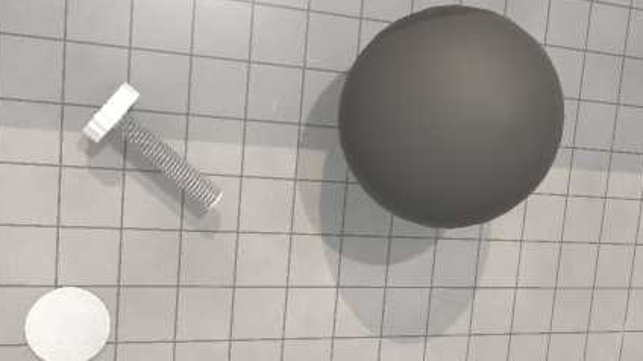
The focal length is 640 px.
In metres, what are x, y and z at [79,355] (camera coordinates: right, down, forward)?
(-0.076, 0.055, 0.199)

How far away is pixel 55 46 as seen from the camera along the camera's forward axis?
0.628ft

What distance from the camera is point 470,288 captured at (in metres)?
0.246

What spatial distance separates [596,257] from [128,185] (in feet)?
0.611

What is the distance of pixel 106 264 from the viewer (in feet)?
0.661

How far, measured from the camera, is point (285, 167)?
8.57 inches

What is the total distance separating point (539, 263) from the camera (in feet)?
0.835

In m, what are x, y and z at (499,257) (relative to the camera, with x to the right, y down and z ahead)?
(0.069, 0.030, 0.248)

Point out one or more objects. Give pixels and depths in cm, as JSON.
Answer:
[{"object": "coin", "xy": [67, 325], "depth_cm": 19.7}, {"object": "bolt", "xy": [150, 146], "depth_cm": 19.1}, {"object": "ball", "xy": [451, 117], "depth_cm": 16.5}]

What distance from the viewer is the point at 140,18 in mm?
199

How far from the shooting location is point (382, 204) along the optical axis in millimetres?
191

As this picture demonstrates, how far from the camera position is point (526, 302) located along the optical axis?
0.254 meters
